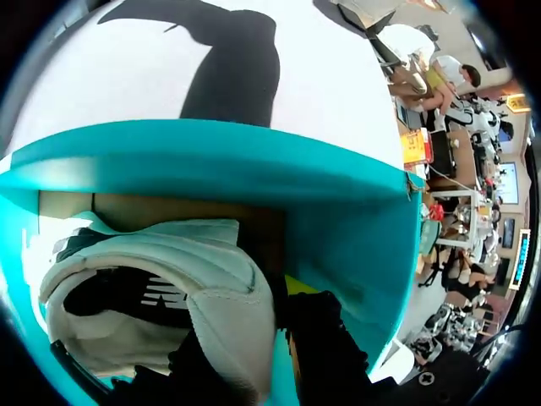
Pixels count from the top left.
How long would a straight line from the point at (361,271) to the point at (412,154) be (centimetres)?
~149.3 cm
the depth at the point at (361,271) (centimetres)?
~7.8 cm
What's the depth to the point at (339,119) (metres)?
~0.210 m
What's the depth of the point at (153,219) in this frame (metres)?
~0.145 m
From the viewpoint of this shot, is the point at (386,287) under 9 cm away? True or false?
true
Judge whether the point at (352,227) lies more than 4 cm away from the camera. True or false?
true
